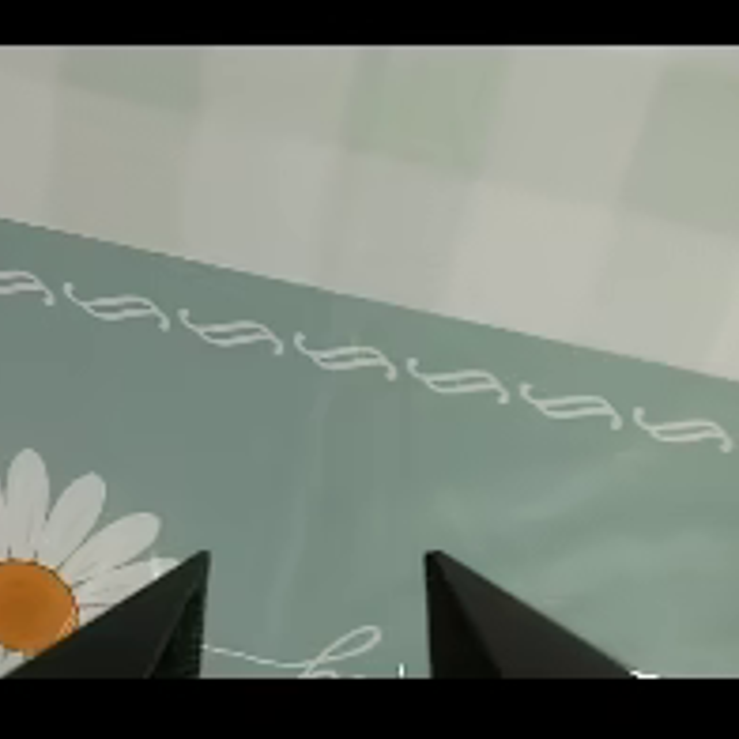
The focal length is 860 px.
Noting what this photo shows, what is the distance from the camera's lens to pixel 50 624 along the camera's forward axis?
1.005ft

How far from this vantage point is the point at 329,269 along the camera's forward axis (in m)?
0.265

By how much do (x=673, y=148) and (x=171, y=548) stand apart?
0.203 m

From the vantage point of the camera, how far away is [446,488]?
290 mm

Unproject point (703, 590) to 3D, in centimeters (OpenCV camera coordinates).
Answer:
(11.4, 7.6, 30.3)

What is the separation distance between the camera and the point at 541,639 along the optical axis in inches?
5.73

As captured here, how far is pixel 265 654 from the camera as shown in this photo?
0.311m

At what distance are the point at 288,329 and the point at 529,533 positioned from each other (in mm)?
108

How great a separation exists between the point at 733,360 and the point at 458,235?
0.311 ft

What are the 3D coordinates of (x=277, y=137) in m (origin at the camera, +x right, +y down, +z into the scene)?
(-0.027, -0.067, 0.252)

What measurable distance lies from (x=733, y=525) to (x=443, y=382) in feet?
0.361

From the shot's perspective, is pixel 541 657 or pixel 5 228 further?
pixel 5 228

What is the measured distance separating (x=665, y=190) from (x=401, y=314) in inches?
3.29

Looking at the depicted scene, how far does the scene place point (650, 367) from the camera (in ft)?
0.910

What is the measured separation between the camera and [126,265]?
0.264 metres

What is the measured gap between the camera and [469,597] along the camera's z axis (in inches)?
6.50

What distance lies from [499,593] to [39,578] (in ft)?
0.646

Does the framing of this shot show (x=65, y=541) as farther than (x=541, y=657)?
Yes

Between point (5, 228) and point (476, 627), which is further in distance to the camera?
point (5, 228)

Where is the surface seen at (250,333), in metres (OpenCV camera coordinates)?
(-0.038, -0.011, 0.272)

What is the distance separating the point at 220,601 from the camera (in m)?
0.303
